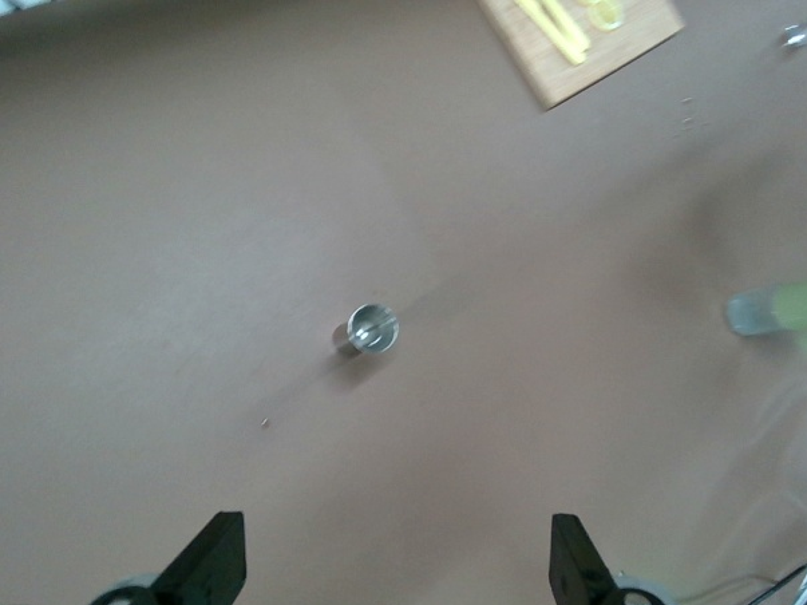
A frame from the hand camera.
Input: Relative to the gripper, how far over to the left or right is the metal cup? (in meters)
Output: 0.053 left
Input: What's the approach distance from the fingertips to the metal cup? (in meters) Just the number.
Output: 0.357
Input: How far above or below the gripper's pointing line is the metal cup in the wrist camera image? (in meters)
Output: 0.024 up
